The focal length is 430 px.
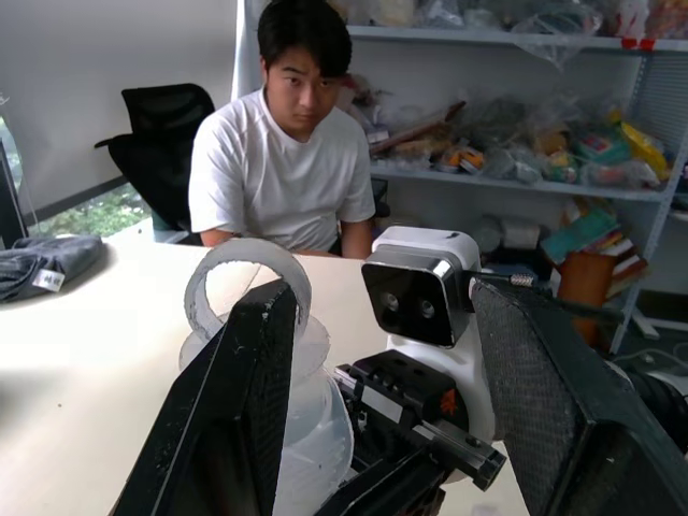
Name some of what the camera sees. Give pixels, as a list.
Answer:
- plunger ring (248, 285)

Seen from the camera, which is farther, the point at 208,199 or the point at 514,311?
the point at 208,199

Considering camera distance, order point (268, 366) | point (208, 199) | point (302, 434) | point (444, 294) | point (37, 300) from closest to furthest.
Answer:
point (268, 366) < point (302, 434) < point (444, 294) < point (37, 300) < point (208, 199)

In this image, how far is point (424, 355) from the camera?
0.20m

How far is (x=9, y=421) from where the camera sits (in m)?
0.39

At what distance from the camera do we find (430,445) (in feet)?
0.52

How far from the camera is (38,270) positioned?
22.85 inches

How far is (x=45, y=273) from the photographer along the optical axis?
579 millimetres

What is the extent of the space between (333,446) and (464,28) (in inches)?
60.59

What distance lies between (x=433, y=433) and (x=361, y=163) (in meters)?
1.01

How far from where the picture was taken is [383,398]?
16.9 centimetres

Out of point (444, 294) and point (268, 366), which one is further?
point (444, 294)

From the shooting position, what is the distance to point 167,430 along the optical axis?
0.06m

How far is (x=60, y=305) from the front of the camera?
0.56 m

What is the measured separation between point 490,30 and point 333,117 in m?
0.69

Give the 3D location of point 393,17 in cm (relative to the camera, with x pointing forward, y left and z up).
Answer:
(143.3, -16.1, 82.6)

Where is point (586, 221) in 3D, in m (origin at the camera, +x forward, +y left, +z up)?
(1.531, -0.871, 0.137)

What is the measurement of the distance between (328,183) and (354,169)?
0.08 metres
